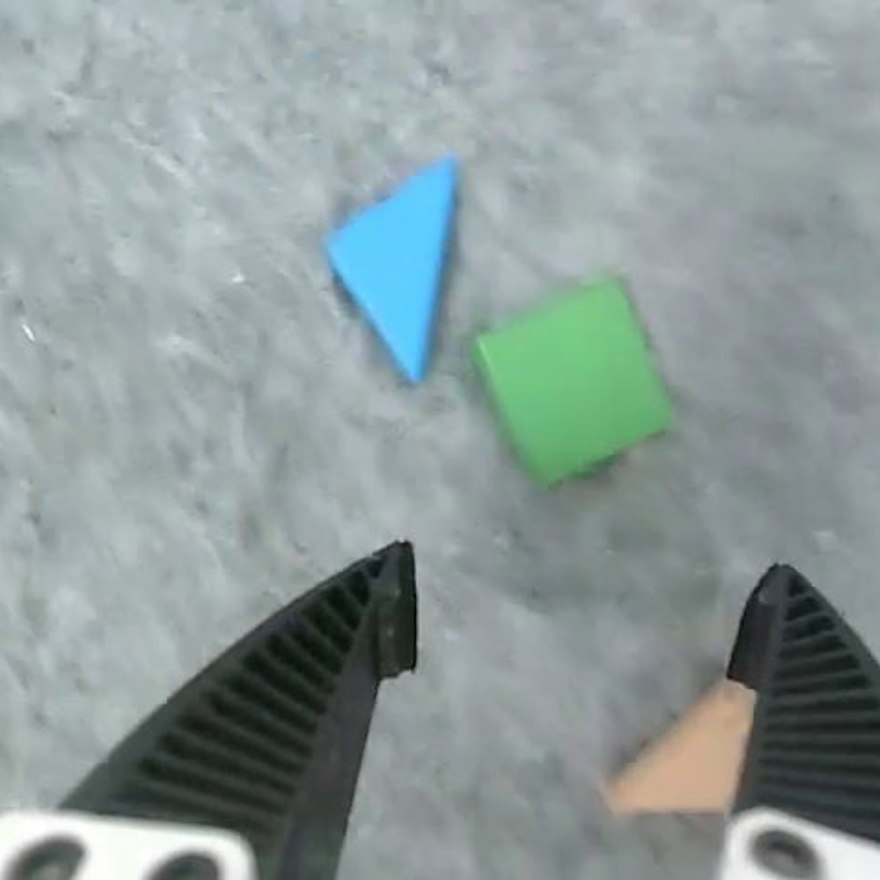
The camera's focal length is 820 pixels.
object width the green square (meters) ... 0.036
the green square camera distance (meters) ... 0.180
